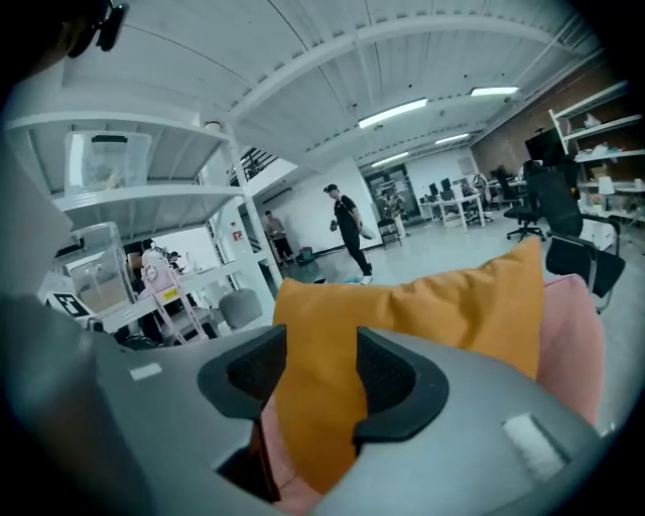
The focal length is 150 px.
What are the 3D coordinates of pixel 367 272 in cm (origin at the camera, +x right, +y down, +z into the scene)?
(76.0, 35.3, 251.7)

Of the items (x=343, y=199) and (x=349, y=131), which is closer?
(x=343, y=199)

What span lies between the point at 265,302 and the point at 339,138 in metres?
3.47

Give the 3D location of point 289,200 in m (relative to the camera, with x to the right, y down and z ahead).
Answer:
(-1.085, -1.714, 4.826)

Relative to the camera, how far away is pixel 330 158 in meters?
3.84

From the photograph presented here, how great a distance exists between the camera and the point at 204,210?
848 millimetres

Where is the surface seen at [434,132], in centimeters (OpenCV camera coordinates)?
(351.0, -373.8, 337.4)

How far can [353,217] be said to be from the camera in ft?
8.02

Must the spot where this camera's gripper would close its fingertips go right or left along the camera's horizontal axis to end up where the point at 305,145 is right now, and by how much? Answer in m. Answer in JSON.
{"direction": "left", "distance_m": 0.358}

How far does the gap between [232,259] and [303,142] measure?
9.409ft

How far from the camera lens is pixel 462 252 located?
202.2 centimetres

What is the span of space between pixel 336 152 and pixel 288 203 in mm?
2183

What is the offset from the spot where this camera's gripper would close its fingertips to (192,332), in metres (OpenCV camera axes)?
(-0.676, 0.370, 0.497)

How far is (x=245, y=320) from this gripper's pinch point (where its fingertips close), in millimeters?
1028

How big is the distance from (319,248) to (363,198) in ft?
6.82

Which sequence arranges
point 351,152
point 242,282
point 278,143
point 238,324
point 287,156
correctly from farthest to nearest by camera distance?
point 351,152 > point 287,156 > point 278,143 > point 242,282 > point 238,324

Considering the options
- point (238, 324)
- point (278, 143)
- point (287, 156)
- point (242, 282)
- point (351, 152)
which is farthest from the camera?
point (351, 152)

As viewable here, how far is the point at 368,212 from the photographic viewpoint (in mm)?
4277

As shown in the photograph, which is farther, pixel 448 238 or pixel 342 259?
pixel 342 259

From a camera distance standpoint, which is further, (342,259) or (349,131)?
(342,259)

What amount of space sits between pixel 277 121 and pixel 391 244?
151.34 inches

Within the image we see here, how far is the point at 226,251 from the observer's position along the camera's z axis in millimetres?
1186

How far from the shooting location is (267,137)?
2.12 meters

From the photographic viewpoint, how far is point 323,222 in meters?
4.71

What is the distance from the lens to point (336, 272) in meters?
3.21

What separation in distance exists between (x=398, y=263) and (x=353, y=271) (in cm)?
89.0

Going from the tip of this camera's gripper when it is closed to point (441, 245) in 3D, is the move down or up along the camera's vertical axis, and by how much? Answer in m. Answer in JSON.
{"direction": "up", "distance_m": 0.184}
